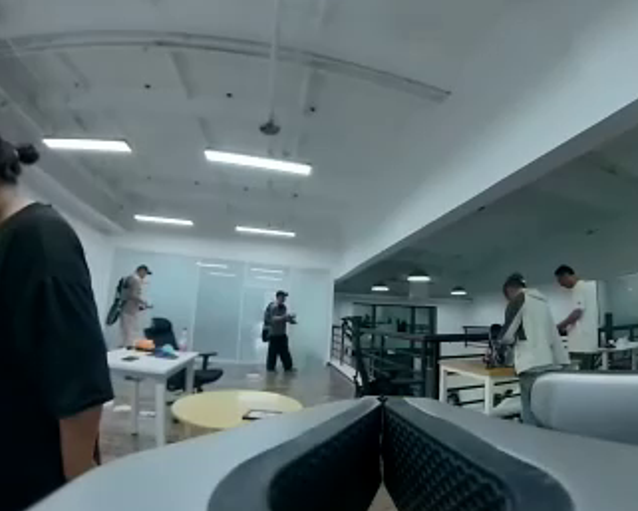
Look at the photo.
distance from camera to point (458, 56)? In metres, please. 2.30 m.
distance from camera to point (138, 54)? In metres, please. 2.84 m.
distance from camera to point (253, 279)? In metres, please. 7.12 m.
